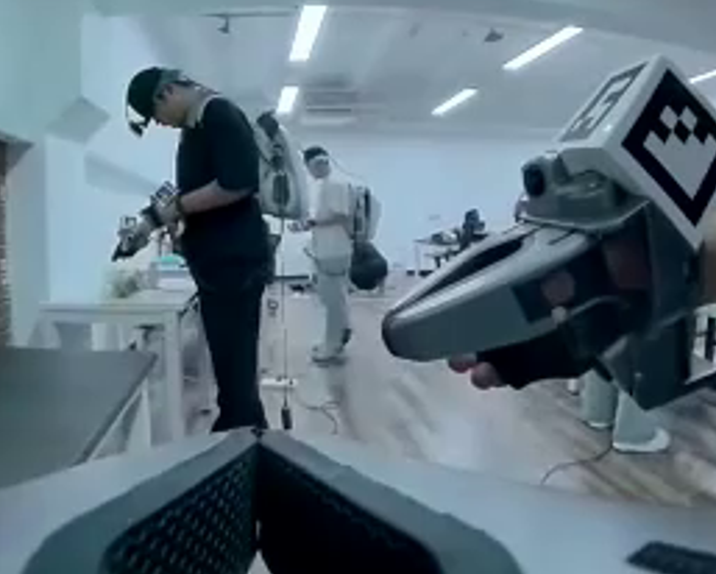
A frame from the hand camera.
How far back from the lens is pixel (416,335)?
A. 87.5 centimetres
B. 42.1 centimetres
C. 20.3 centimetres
C

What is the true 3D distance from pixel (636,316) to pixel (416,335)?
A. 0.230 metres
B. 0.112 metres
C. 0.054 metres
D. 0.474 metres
B

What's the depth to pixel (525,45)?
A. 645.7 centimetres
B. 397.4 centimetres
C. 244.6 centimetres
B

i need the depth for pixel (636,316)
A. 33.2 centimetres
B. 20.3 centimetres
B

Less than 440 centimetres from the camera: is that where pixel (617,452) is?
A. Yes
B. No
A

